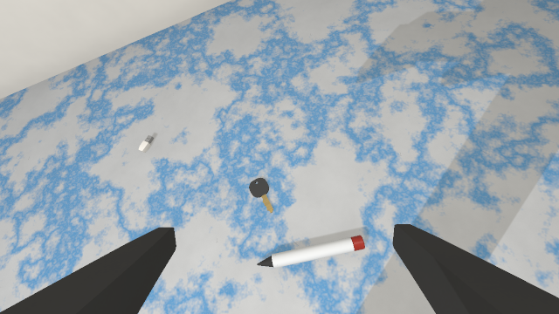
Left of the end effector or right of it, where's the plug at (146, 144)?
left

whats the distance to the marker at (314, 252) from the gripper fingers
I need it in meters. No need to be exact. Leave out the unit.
0.20

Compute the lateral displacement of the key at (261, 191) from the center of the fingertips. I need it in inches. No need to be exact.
1 to the left

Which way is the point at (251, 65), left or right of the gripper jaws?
left

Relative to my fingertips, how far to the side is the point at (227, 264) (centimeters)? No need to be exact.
7 to the left

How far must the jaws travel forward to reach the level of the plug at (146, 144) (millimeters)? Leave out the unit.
291

